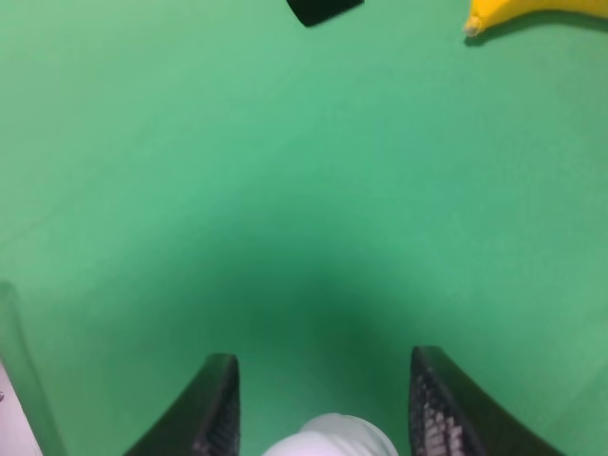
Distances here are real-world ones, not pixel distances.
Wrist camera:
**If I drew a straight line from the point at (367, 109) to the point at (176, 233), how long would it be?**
15.0 cm

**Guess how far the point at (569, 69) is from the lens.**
37.6 cm

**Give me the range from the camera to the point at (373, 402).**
30.2 cm

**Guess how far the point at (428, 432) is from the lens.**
10.3 cm

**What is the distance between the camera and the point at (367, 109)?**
38.3 cm

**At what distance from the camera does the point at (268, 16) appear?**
43.1 cm

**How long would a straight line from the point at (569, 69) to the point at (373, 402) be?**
24.9 cm

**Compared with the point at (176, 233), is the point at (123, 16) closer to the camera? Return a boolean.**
False

